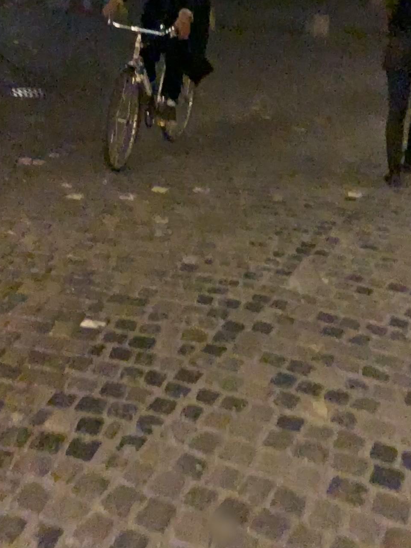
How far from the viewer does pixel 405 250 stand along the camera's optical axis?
3.48m

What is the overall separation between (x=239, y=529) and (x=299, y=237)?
84.3 inches

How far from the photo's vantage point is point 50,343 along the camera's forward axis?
8.10 feet

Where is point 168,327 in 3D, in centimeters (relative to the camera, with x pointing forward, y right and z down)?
(262, -14, 21)

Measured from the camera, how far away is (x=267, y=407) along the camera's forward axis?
216 centimetres

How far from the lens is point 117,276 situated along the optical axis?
3.04 metres

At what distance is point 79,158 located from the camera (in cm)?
495

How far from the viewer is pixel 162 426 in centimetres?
205

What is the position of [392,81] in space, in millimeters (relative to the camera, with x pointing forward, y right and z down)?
(4325, 1202, -1238)

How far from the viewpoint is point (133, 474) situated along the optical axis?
6.05 feet

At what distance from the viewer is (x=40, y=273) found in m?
3.05

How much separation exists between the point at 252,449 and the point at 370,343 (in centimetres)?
82

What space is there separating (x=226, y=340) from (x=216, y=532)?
3.19 ft

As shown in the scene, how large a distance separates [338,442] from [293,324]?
749 millimetres

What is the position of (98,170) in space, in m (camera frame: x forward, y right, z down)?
(4.66, -0.73, -0.70)

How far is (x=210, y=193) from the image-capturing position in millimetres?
4283
